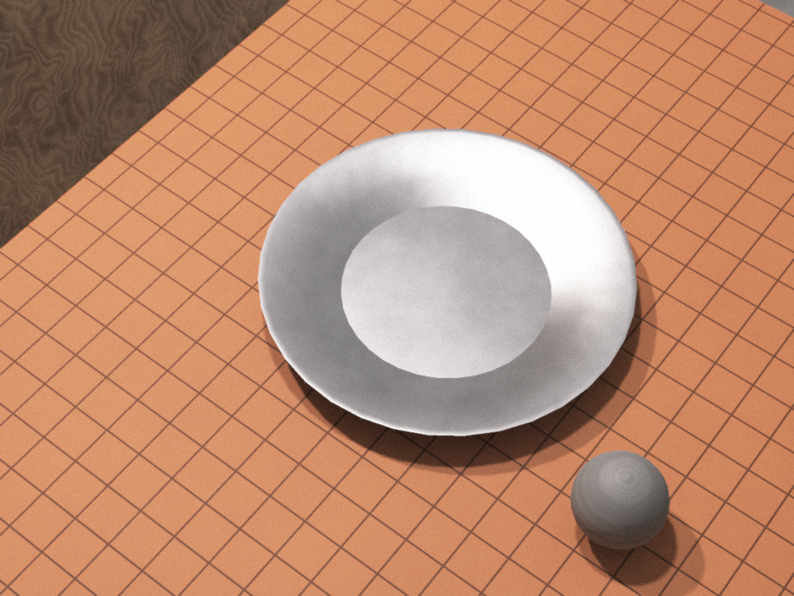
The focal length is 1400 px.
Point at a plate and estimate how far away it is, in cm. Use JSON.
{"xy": [447, 282], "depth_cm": 69.8}
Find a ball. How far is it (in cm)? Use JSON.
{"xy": [619, 500], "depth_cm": 58.9}
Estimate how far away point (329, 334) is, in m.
0.67
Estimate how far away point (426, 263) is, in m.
0.70
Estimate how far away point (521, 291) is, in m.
0.69
